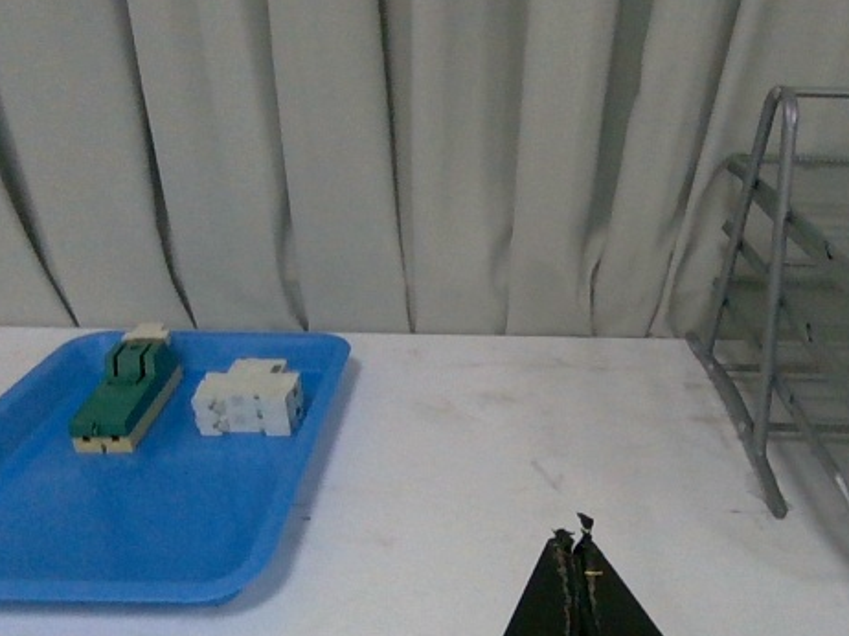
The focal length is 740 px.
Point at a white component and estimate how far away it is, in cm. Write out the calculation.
Location: (247, 397)
Opposite edges: (193, 397), (304, 397)
Apparent span = 304 - 193 = 111 px
Real span ≈ 8.3 cm
Depth = focal length * real span / apparent span = 740 * 8.3 / 111 = 55.3 cm
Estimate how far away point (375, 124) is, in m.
0.61
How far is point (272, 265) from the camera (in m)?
0.69
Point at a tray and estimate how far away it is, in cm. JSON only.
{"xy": [17, 548], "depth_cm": 47.1}
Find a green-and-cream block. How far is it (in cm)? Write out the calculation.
Location: (124, 390)
Opposite edges: (103, 379), (159, 411)
Apparent span = sqrt((159 - 103)^2 + (411 - 379)^2) = 64 px
Real span ≈ 5.2 cm
Depth = focal length * real span / apparent span = 740 * 5.2 / 64 = 60.1 cm
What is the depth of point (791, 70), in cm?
59.1
